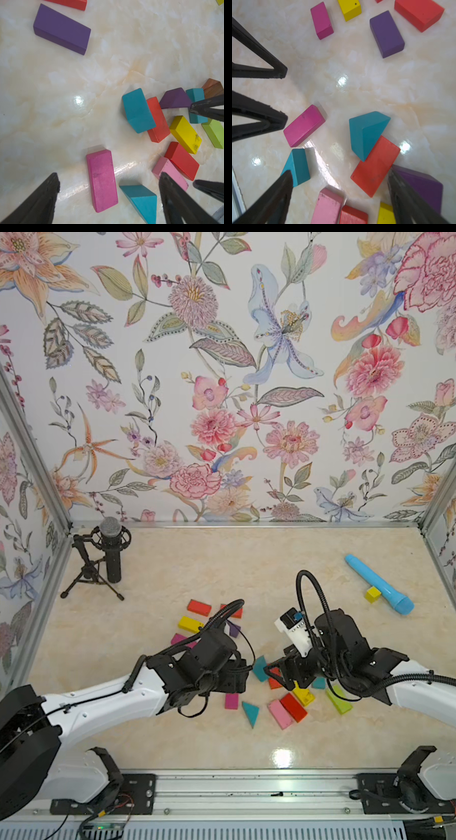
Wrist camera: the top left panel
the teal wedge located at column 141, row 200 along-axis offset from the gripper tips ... 24 millimetres
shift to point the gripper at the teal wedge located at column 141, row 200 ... Right 38 millimetres; down 68 millimetres
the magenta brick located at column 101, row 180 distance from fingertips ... 60 millimetres
